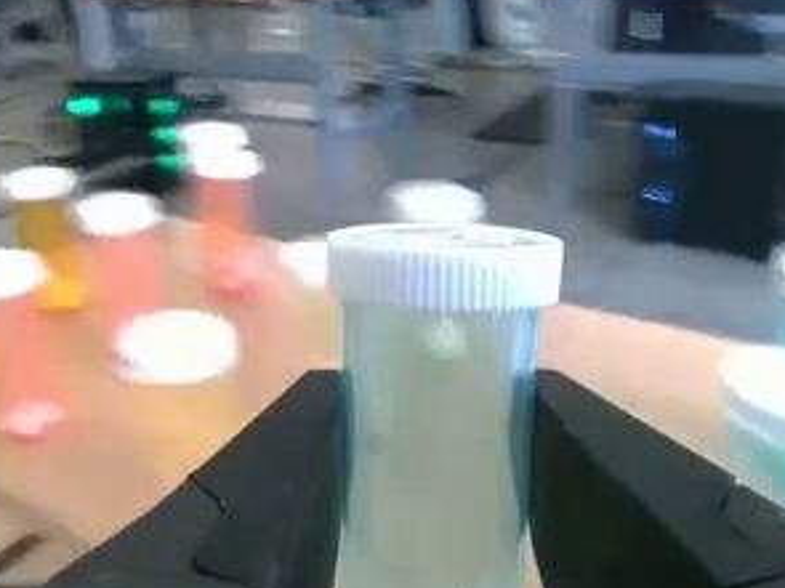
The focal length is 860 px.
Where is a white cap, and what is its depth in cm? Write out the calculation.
Pixel: (445, 267)
Endpoints: (328, 268), (560, 268)
Span in the image = 560 - 328 = 232 px
True span: about 2.6 cm
Depth = focal length * true span / span in the image = 860 * 2.6 / 232 = 9.6 cm
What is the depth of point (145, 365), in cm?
32.7
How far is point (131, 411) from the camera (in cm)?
30.2
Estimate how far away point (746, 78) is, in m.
2.792
